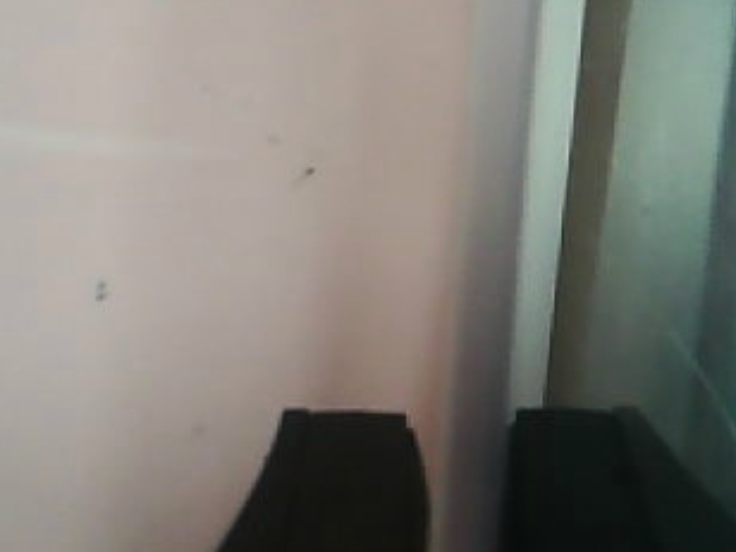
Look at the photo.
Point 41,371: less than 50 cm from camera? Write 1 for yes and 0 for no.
1
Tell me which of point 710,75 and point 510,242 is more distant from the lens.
The more distant is point 710,75.
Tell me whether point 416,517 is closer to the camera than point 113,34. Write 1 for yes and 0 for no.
1
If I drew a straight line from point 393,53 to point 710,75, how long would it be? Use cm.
That's roughly 5.0 cm.
